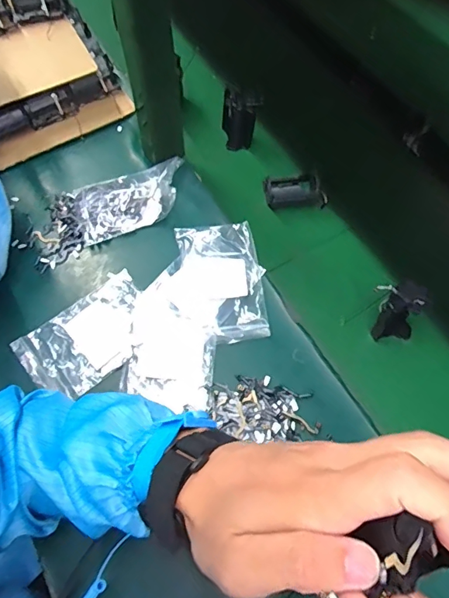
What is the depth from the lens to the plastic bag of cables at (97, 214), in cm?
58.3
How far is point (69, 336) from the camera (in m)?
0.514
